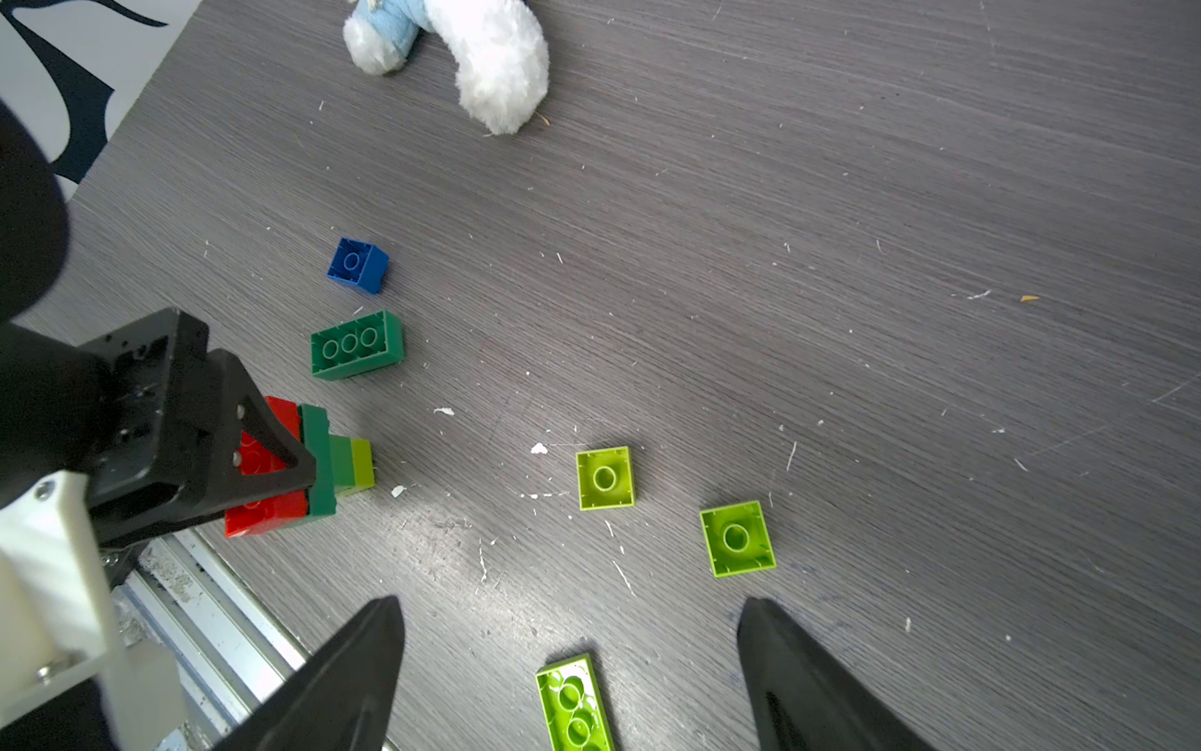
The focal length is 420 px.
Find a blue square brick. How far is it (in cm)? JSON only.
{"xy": [358, 263], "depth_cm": 31.8}
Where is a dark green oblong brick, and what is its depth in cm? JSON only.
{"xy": [356, 343], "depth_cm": 30.4}
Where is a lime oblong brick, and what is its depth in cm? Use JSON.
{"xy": [575, 702], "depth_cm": 23.7}
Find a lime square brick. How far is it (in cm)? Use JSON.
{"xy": [605, 479], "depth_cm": 25.1}
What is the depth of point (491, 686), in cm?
25.6
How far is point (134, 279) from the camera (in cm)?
40.7
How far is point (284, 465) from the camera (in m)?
0.217
